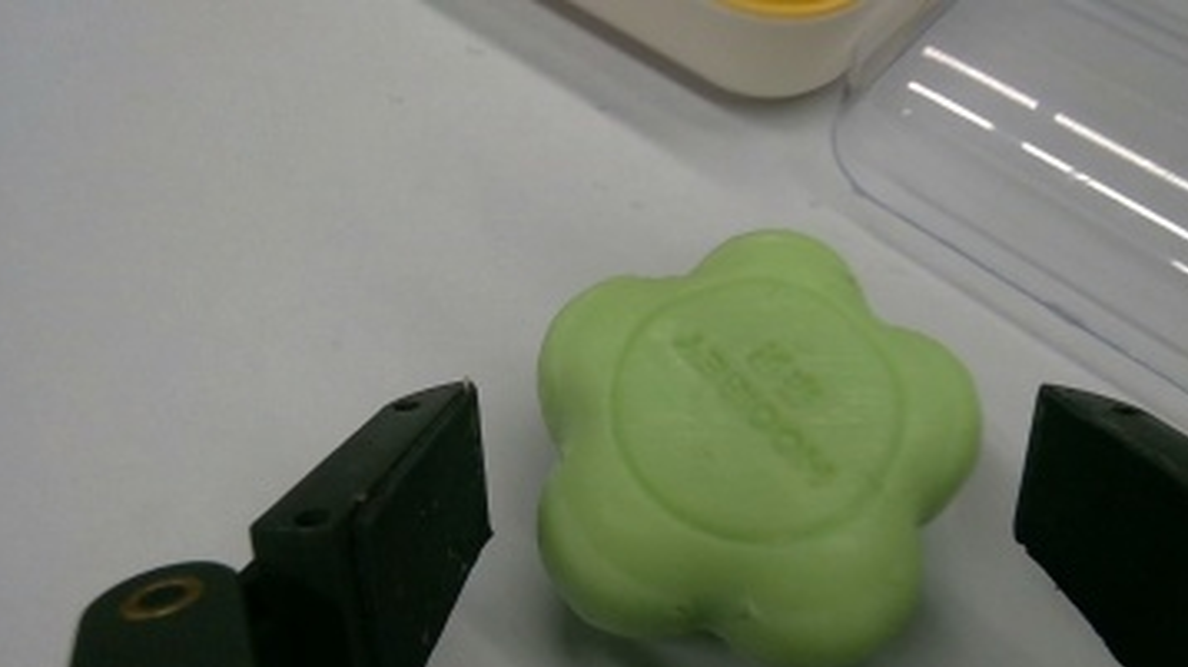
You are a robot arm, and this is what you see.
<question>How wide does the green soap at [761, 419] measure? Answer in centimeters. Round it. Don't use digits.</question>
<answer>Six centimetres</answer>
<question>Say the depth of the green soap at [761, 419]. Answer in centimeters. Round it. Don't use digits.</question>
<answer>Nine centimetres</answer>
